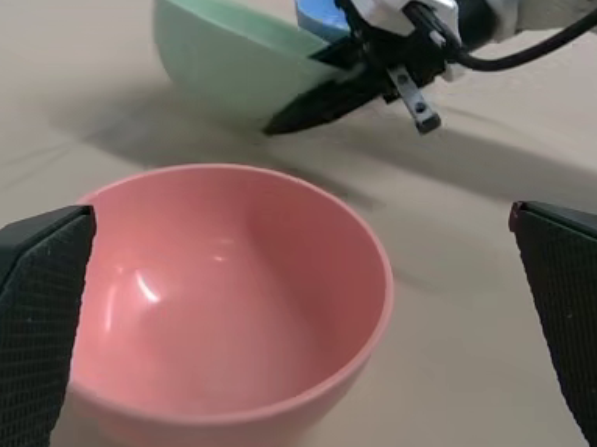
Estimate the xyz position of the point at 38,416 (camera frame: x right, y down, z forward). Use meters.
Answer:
(-0.032, 0.024, 0.076)

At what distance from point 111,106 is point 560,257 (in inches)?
15.61

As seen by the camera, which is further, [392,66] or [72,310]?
[392,66]

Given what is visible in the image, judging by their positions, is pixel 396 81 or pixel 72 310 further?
pixel 396 81

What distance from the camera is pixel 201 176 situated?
0.28 m

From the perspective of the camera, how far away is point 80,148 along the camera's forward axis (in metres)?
0.39

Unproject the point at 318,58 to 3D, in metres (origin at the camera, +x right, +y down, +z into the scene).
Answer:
(0.012, -0.096, 0.353)

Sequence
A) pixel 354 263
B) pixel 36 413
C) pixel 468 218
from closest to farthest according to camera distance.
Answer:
pixel 36 413, pixel 354 263, pixel 468 218

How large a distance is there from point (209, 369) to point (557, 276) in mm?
183

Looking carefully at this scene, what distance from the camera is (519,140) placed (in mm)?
430

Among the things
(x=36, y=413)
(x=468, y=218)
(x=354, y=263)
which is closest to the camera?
(x=36, y=413)

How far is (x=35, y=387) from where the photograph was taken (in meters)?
0.07

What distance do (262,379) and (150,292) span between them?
0.207ft

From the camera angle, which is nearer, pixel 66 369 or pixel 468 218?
pixel 66 369

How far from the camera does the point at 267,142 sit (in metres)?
0.40

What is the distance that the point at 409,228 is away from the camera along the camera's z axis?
0.34 meters

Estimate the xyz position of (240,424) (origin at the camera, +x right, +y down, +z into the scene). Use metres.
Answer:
(-0.017, 0.059, 0.184)

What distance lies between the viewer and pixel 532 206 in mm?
101

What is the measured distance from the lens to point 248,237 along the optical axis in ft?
0.94

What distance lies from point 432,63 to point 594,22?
79mm

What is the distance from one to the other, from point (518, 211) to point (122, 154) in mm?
319

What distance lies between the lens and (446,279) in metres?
0.31

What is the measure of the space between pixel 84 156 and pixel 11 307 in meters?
0.33
